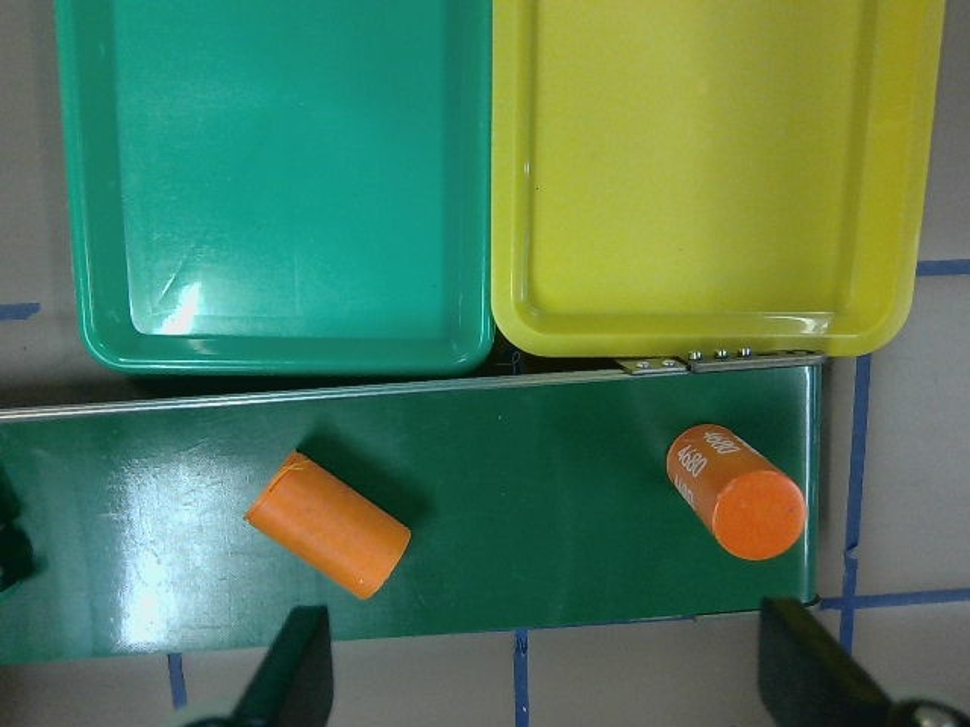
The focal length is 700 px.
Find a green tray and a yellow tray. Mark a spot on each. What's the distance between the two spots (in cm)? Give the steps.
Green tray: pixel (278, 159), depth ≈ 43.6 cm
Yellow tray: pixel (708, 162), depth ≈ 44.8 cm
Offset across the image ≈ 27.0 cm
Depth offset = 44.8 - 43.6 = 1.2 cm
Distance = sqrt(offset across the image^2 + depth offset^2) = sqrt(27.0^2 + 1.2^2) = 27.0 cm
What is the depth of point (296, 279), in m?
0.450
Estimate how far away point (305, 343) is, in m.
0.452
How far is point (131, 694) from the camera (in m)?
0.498
